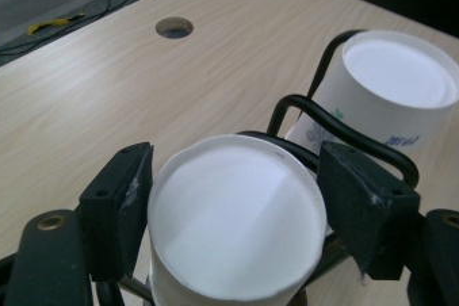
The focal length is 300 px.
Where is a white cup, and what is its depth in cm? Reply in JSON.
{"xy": [391, 88], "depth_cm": 12.5}
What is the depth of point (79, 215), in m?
0.069
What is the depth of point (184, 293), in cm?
6.7
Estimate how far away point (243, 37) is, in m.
0.378
